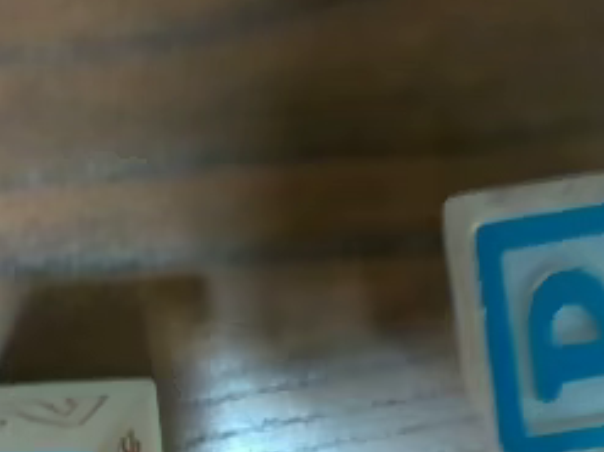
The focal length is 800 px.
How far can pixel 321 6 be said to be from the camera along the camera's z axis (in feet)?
0.390

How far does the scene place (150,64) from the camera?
12.2cm

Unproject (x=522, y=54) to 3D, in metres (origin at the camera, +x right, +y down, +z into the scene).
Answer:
(0.032, -0.025, 0.117)

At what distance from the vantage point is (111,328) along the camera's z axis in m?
0.126

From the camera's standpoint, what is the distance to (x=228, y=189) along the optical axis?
0.402ft

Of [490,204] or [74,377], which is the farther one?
[74,377]

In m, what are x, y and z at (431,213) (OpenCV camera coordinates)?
(0.020, -0.002, 0.121)

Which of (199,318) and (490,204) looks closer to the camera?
(490,204)

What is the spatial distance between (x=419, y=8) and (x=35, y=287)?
73mm

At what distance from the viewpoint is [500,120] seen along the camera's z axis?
0.119 meters

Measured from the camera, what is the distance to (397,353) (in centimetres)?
12.4

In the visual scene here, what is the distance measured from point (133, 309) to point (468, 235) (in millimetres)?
57

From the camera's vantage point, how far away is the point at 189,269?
12.4 cm

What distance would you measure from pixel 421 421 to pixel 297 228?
0.037m

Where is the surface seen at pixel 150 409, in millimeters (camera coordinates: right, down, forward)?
(-24, 29, 124)

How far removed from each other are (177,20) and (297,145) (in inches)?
1.00

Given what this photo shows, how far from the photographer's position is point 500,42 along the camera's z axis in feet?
0.385

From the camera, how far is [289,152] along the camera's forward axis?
0.121 meters

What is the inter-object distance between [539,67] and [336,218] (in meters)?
0.037
